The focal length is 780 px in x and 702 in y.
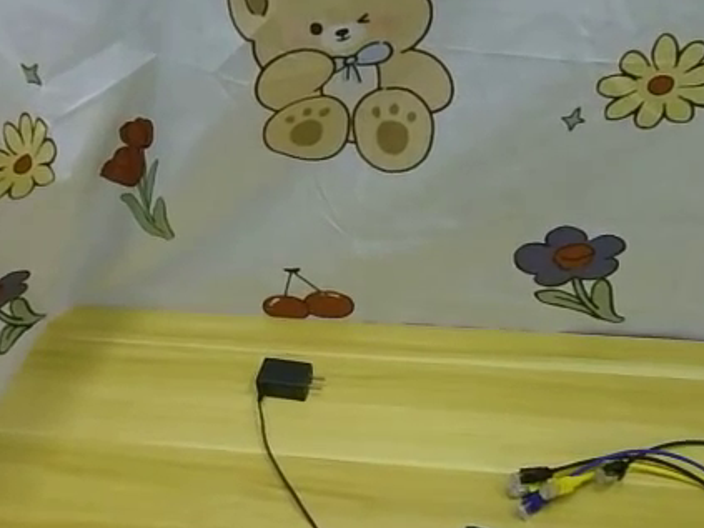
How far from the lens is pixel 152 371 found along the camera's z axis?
0.786m

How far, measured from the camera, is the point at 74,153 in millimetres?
653

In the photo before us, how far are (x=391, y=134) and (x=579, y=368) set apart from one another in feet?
1.023

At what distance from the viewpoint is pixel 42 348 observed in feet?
2.694

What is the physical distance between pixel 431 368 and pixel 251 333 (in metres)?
0.200

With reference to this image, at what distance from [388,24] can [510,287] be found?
12.40 inches

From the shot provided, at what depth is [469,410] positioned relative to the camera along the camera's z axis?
731 mm

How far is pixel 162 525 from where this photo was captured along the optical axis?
0.648 meters

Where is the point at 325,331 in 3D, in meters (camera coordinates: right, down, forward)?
(-0.028, 0.079, 0.833)

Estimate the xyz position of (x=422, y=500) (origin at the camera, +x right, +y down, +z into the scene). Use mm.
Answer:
(59, 222, 665)

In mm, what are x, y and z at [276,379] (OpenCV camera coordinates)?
(-72, 123, 749)

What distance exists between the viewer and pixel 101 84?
2.113ft

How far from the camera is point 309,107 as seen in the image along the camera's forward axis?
664 mm

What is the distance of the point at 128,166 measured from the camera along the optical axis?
0.753 m

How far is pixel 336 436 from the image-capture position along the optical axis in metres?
0.717
